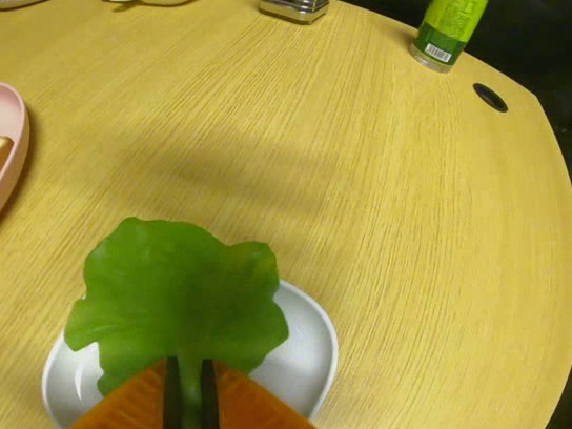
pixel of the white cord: Not in this picture.
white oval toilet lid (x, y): No white oval toilet lid in this image.
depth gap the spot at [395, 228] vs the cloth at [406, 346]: Not found.
